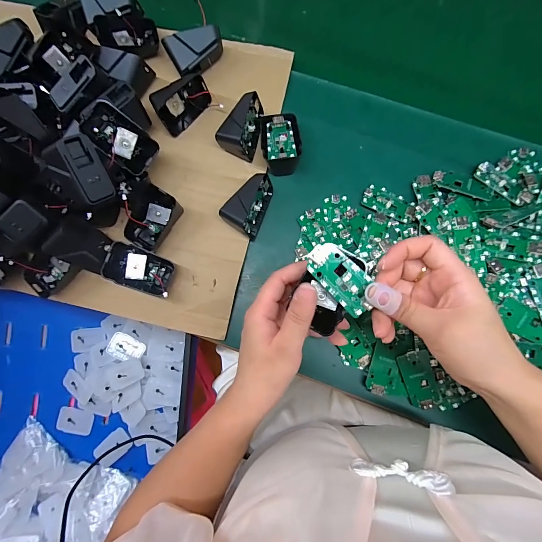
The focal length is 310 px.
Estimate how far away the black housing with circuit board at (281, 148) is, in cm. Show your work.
Edge pixels: (276, 114), (285, 176)
Real size ≈ 7.3 cm
Size in the image = √((285 − 276)² + (176 − 114)²) = 63 px
Distance = focal length × real size ÷ size in the image = 310 × 7.3 ÷ 63 = 35.9 cm
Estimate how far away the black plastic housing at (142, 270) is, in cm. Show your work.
Edge pixels: (105, 257), (172, 281)
Real size ≈ 8.0 cm
Size in the image = √((172 − 105)² + (281 − 257)²) = 71 px
Distance = focal length × real size ÷ size in the image = 310 × 8.0 ÷ 71 = 34.9 cm
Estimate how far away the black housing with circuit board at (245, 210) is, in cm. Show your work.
Edge pixels: (267, 173), (230, 224)
Real size ≈ 7.1 cm
Size in the image = √((267 − 230)² + (224 − 173)²) = 63 px
Distance = focal length × real size ÷ size in the image = 310 × 7.1 ÷ 63 = 34.9 cm
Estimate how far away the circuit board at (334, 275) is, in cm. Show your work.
Edge pixels: (312, 249), (371, 308)
Real size ≈ 6.7 cm
Size in the image = √((371 − 312)² + (308 − 249)²) = 83 px
Distance = focal length × real size ÷ size in the image = 310 × 6.7 ÷ 83 = 25.0 cm
